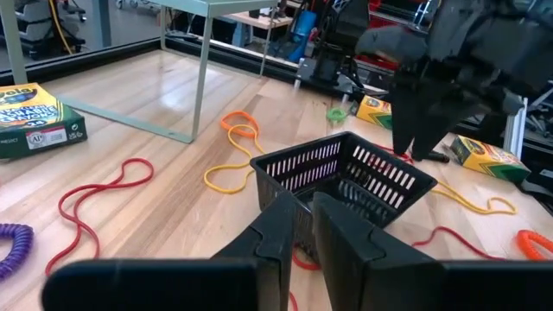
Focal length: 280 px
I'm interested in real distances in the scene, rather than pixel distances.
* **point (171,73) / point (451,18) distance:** 43.4 centimeters
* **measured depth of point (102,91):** 39.0 centimeters
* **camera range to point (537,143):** 59.1 centimeters
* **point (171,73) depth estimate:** 50.4 centimeters
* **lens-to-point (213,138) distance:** 35.4 centimeters
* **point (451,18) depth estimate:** 24.1 centimeters
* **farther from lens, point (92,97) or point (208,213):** point (92,97)
